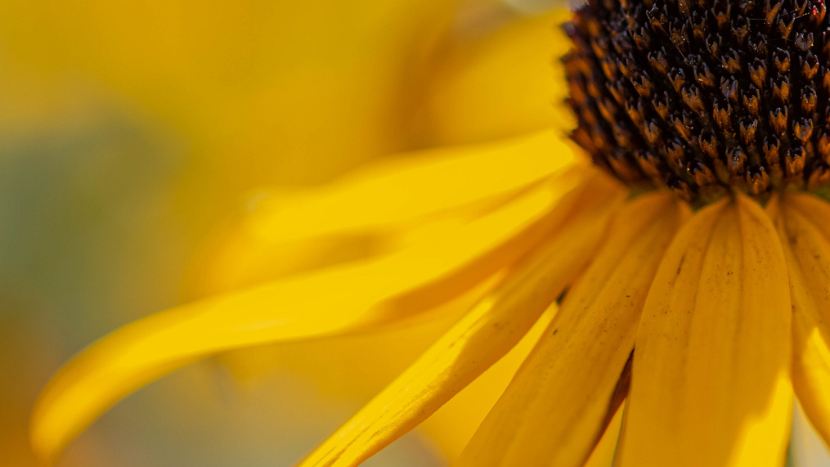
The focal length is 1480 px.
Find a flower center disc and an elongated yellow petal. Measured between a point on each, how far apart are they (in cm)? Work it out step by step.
Flower center disc: at (729, 37), depth ≈ 7.1 cm
Elongated yellow petal: at (300, 307), depth ≈ 7.2 cm
Difference across the image ≈ 2.5 cm
Depth difference = 7.2 − 7.1 = 0.1 cm
Straight-line distance = √(difference across the image² + depth difference²) = √(2.5² + 0.1²) = 2.5 cm
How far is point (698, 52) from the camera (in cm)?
7.1
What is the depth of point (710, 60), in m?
0.070
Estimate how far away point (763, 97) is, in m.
0.070
